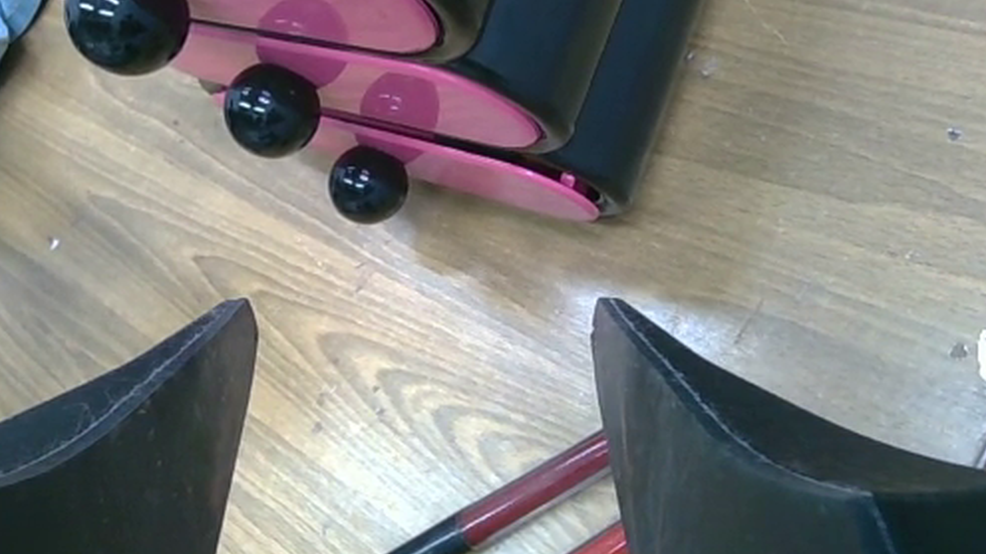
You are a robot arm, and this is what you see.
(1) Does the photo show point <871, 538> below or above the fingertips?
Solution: Below.
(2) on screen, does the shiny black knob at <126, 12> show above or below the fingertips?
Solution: Above.
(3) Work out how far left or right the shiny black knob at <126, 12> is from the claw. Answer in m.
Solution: 0.075 m to the left.
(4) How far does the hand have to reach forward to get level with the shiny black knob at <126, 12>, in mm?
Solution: 83 mm.
